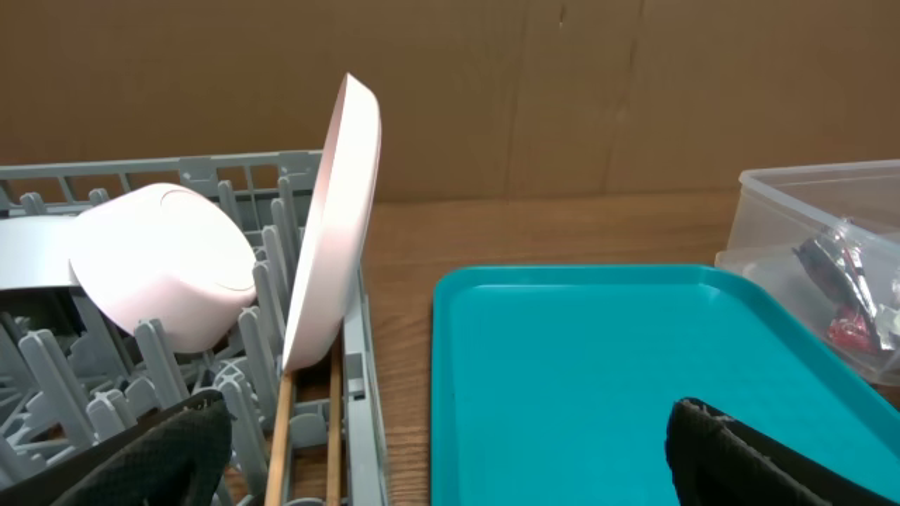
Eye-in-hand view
Question: does the plate located at [339, 226] fall within 0.067 m of gripper tips
Answer: no

